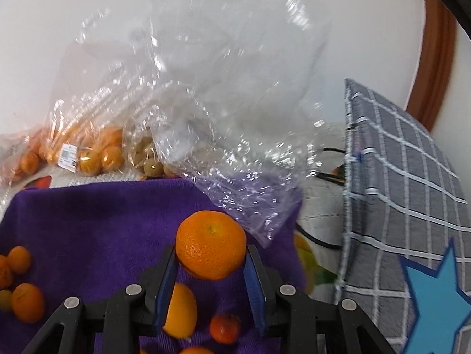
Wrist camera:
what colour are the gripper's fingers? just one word black
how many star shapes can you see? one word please one
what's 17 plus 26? it's 43
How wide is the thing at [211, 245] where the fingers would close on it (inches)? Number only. 1.5
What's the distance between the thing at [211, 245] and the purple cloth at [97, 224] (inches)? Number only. 5.6
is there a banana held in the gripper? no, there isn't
